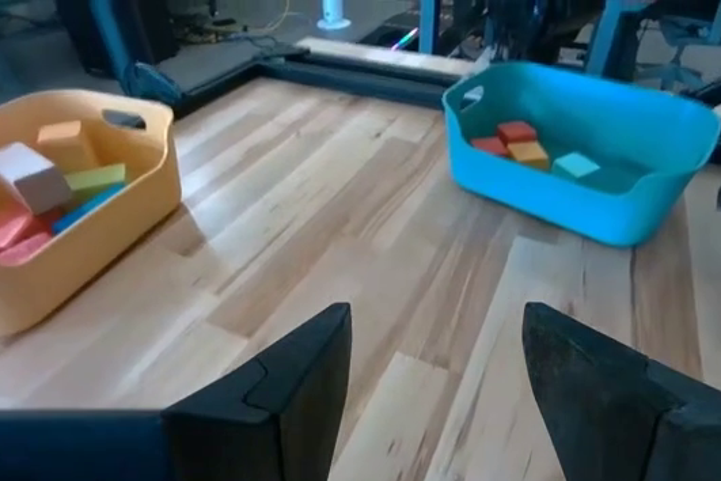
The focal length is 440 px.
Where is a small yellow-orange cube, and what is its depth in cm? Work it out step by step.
Pixel: (527, 151)
Edges: (508, 145), (549, 159)
Size in the image = √((549 - 508)² + (159 - 145)²) = 43 px
True size ≈ 4.0 cm
Distance from the camera = focal length · true size / size in the image = 440 · 4.0 / 43 = 40.9 cm
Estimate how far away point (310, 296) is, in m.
0.310
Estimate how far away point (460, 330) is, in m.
0.288
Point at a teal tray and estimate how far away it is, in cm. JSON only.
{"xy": [645, 131], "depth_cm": 40.4}
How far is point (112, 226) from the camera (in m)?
0.316
